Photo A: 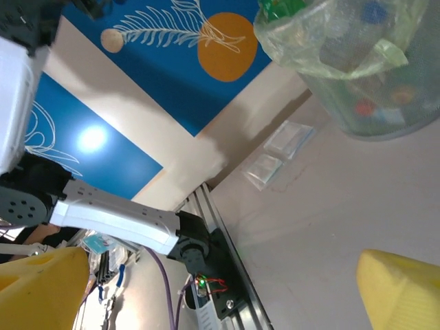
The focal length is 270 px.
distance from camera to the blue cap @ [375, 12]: 321 mm
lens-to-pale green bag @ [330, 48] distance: 357 mm
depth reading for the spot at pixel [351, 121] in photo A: 492 mm
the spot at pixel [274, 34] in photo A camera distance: 375 mm
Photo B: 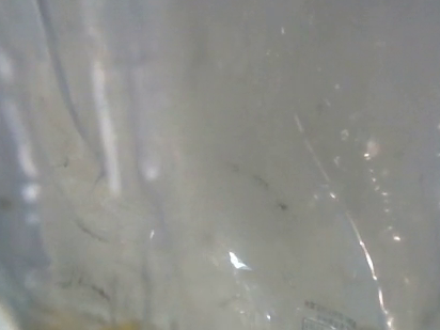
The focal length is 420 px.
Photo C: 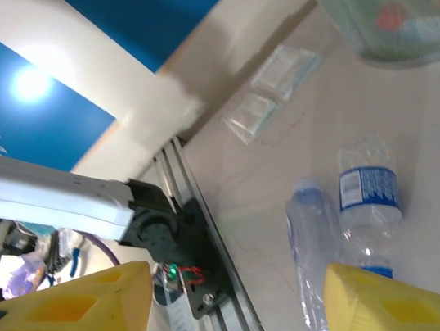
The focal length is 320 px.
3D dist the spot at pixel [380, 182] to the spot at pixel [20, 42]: 590 mm
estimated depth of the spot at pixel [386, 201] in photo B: 117 mm
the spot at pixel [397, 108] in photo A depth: 434 mm
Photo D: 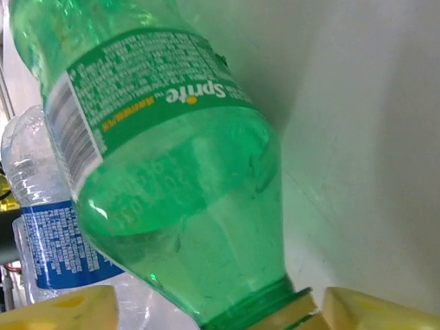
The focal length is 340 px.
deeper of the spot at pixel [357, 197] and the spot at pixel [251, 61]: The spot at pixel [251, 61]
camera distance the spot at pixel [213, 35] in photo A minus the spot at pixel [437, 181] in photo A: 273 mm
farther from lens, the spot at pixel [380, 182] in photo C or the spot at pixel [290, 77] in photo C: The spot at pixel [290, 77] in photo C
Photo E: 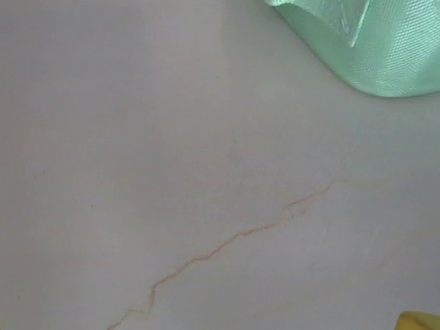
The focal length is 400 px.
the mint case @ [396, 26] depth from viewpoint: 204 mm
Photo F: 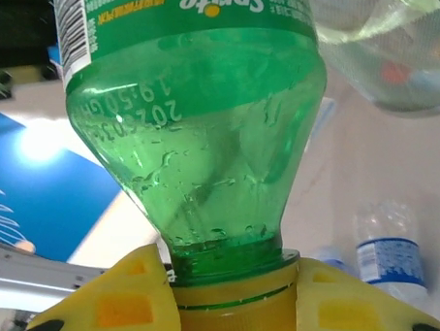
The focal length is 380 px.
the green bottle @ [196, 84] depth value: 71 mm
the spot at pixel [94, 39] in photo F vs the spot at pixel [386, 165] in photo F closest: The spot at pixel [94, 39] in photo F
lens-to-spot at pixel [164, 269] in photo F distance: 88 mm
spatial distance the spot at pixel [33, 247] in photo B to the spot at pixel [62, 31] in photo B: 67 mm
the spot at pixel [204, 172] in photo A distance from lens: 817 mm
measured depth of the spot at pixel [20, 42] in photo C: 548 mm
